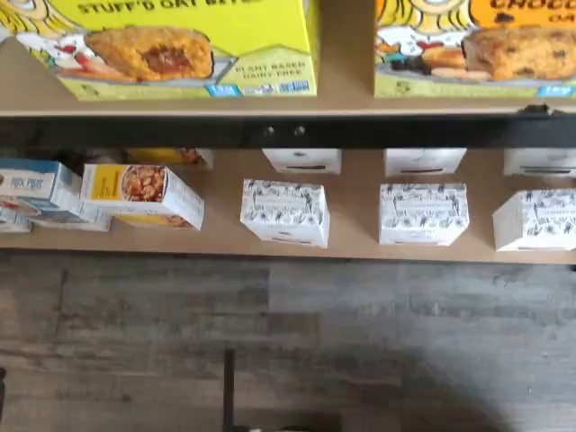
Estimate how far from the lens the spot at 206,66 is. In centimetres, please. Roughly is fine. roughly 30 centimetres
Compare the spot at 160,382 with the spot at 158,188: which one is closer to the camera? the spot at 158,188
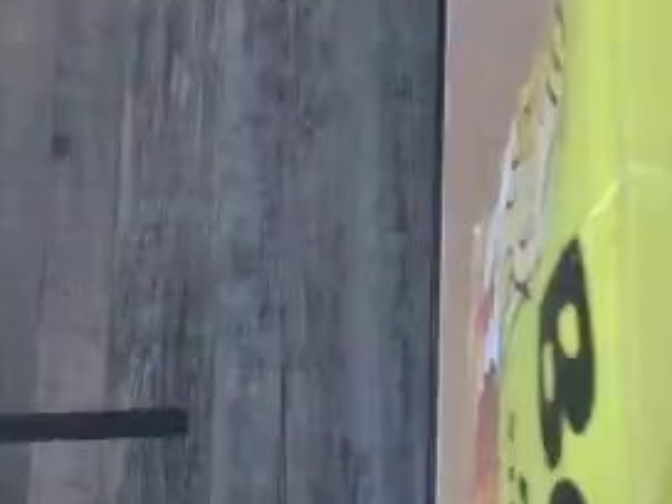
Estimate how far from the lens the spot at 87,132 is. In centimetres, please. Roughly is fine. roughly 107 centimetres
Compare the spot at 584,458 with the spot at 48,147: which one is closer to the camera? the spot at 584,458
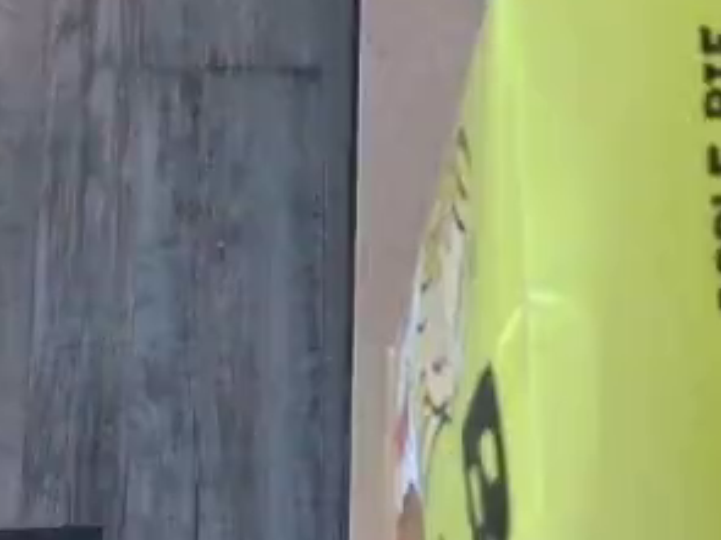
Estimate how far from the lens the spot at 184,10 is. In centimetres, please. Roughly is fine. roughly 113 centimetres
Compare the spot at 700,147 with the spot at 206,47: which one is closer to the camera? the spot at 700,147
